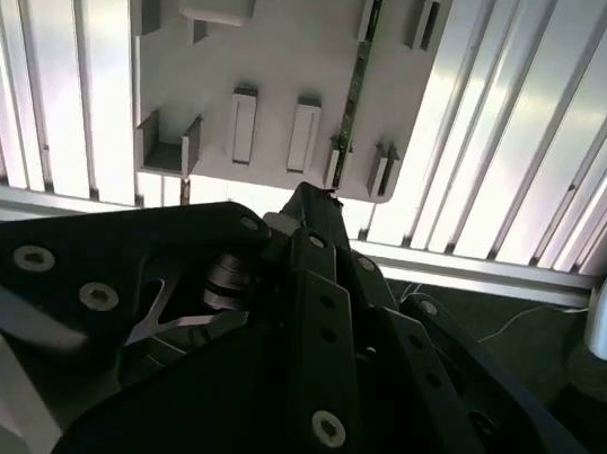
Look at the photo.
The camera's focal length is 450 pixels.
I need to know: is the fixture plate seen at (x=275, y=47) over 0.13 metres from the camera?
yes
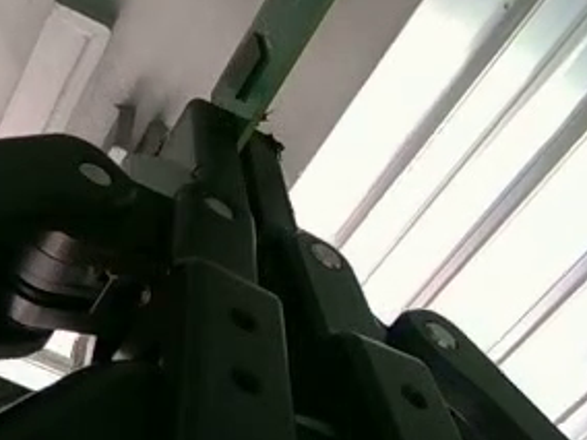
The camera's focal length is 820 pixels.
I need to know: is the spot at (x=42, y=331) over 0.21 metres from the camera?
no
